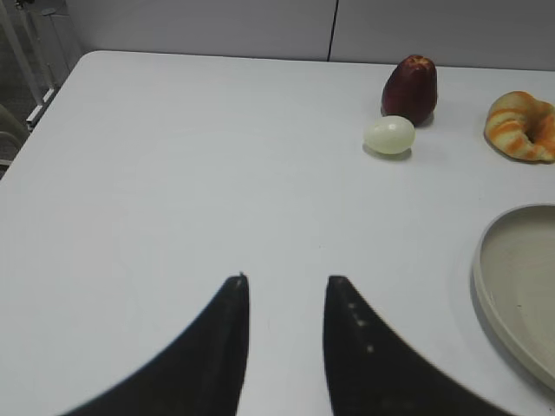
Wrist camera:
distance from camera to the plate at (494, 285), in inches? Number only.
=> 14.5
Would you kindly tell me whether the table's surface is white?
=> Yes, the table's surface is white.
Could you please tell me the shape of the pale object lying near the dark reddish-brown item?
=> It is a smooth, rounded oval, much like an egg.
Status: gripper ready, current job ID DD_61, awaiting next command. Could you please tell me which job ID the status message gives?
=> The job ID is DD_61.
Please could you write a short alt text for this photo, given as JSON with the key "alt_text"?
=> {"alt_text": "A robot gripper's dark fingers above a white table with a few food-like items and a round dish."}
